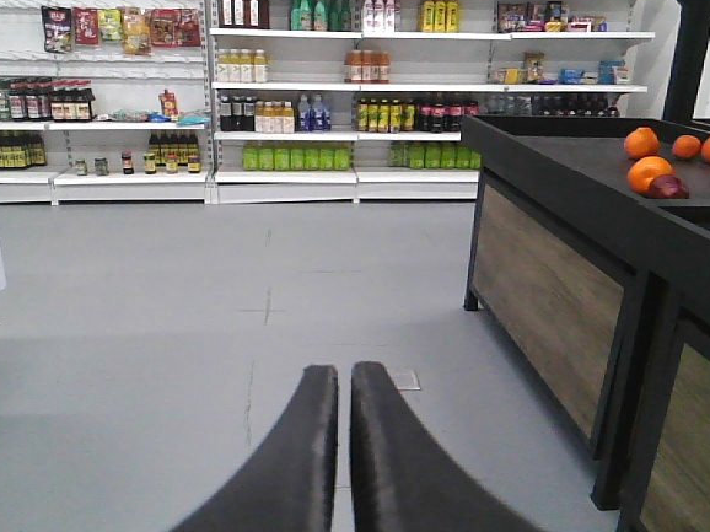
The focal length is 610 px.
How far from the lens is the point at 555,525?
139.3 centimetres

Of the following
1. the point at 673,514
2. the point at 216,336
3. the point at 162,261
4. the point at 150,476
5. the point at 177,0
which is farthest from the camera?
the point at 177,0

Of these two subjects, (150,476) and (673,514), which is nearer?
(673,514)

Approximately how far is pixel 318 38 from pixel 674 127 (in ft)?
8.056

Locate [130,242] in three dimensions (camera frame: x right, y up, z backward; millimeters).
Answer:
(-1156, 120, -3106)

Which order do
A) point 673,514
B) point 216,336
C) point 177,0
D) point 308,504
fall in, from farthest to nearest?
point 177,0
point 216,336
point 673,514
point 308,504

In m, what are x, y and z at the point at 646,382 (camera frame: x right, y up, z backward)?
(0.589, -0.236, -1.255)

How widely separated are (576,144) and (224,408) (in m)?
1.415

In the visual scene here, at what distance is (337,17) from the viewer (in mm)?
3796

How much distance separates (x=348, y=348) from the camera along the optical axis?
2.125 meters

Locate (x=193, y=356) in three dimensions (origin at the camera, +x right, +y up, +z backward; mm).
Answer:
(-546, -307, -2042)

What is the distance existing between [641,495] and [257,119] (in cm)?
313.2

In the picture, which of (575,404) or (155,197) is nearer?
(575,404)

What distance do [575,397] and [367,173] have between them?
2672 mm

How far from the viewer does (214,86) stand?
3.668m

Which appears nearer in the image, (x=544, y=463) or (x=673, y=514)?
(x=673, y=514)

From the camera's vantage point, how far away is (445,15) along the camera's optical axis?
3.729m

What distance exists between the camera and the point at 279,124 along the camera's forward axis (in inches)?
148.96

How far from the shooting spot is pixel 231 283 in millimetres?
2646

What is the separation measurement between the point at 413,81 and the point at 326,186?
3.081 ft

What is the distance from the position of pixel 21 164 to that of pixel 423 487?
432.5 centimetres

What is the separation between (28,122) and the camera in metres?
3.637

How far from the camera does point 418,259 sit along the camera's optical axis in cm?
295.9
